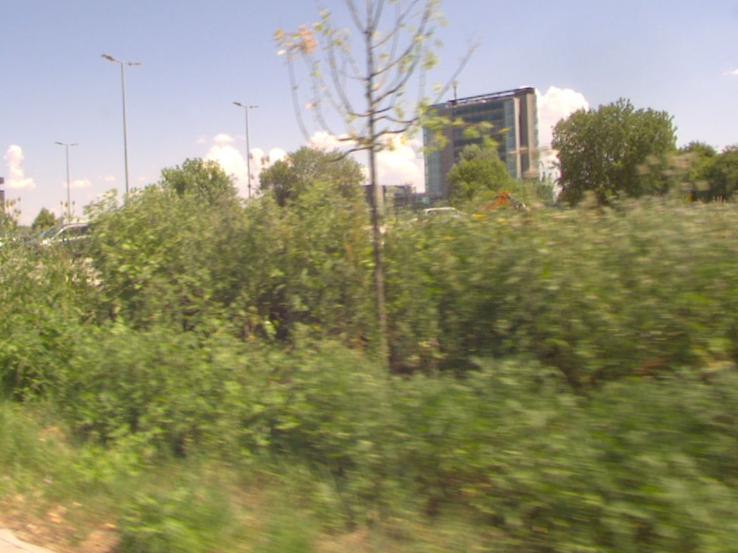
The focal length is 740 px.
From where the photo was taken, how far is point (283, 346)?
7.30 meters

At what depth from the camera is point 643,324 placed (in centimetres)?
501

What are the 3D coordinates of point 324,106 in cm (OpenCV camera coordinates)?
(-36, -133, 595)

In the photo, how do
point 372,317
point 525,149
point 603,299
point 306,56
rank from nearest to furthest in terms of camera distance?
point 603,299
point 525,149
point 306,56
point 372,317

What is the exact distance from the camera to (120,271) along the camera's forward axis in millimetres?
6591

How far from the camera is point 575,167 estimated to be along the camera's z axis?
1857 inches

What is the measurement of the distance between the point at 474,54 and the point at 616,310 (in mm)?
2582

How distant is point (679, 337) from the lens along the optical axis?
4.93 m

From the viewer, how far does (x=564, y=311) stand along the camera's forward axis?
4.90 metres

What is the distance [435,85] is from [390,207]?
1587mm

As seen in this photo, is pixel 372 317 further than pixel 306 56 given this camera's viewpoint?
Yes

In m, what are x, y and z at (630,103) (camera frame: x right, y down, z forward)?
(15.12, -9.82, 45.10)

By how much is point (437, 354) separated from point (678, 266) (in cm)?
179

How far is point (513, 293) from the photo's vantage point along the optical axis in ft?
16.2

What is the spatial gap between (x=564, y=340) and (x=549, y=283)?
364 mm

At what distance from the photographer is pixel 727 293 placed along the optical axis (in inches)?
184

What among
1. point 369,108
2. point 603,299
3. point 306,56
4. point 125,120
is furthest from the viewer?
point 125,120

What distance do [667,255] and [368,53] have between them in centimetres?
292

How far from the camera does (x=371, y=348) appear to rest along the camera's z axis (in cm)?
760

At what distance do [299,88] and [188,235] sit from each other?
101 inches

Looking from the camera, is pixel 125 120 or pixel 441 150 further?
pixel 125 120

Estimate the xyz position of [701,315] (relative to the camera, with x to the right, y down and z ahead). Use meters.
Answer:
(1.85, 0.20, 4.48)

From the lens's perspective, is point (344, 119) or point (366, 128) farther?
point (344, 119)
